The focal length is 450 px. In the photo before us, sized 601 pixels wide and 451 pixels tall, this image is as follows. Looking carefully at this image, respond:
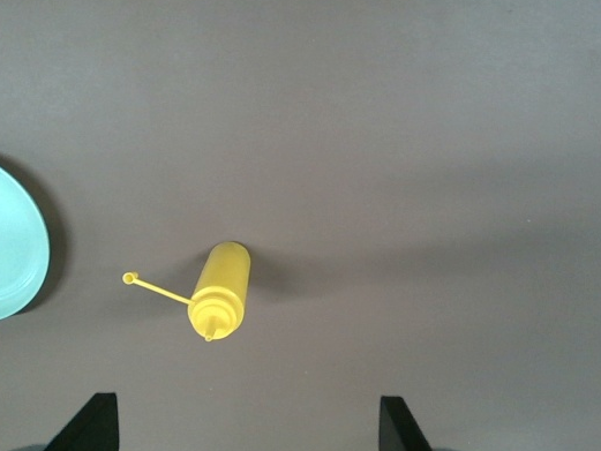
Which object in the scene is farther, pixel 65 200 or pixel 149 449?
pixel 149 449

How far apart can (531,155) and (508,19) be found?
14.1 centimetres

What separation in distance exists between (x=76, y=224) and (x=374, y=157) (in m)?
0.338

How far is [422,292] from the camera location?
0.526m

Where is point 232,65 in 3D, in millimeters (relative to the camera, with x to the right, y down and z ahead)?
(-69, -162, 456)

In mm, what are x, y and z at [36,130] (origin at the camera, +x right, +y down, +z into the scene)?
(-280, -100, 463)

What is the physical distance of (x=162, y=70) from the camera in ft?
1.489

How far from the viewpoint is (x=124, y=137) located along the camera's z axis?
469 mm

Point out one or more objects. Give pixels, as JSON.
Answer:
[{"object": "strap", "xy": [155, 288]}]

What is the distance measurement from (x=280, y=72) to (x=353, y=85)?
2.99 inches

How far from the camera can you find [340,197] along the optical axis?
1.621 feet

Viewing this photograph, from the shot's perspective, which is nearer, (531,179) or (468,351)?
(531,179)

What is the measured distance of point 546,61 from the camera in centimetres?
47.0

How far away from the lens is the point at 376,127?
0.478 meters

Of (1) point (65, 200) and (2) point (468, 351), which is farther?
(2) point (468, 351)

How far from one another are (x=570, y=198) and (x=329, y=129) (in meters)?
0.281

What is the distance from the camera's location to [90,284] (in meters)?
0.507

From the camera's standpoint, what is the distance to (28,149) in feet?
1.532
